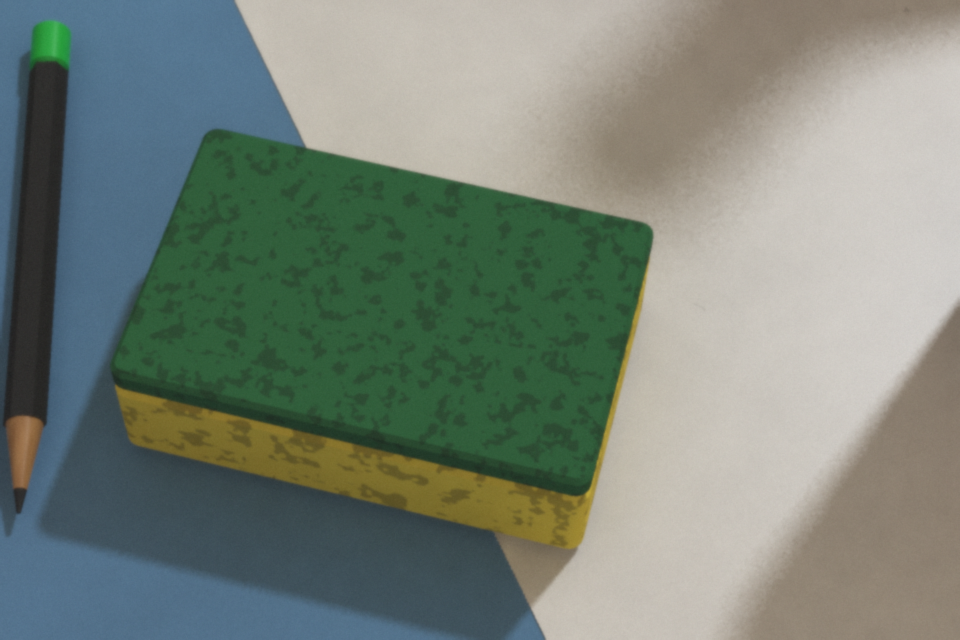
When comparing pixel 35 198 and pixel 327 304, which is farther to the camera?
pixel 35 198

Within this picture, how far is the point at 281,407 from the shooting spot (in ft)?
1.170

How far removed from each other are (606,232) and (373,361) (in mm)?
51

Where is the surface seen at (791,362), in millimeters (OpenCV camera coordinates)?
(61, 8, 397)

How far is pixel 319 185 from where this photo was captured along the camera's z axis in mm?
382

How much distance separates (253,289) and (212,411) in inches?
0.93

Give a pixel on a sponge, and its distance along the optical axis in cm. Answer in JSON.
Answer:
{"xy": [385, 336], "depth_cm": 36.5}

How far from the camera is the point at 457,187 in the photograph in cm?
38.3

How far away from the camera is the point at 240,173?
0.383 metres

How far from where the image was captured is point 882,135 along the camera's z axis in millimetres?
427

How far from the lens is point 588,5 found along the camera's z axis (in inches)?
17.47

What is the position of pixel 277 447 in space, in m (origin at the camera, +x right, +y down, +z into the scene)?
(-0.037, 0.023, 0.368)

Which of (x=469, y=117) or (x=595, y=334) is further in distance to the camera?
(x=469, y=117)

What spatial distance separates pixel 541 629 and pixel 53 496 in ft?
0.310

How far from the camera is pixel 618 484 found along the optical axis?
1.253 ft

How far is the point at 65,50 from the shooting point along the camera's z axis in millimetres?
427

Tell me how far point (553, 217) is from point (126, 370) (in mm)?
84

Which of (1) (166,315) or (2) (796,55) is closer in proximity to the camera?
(1) (166,315)
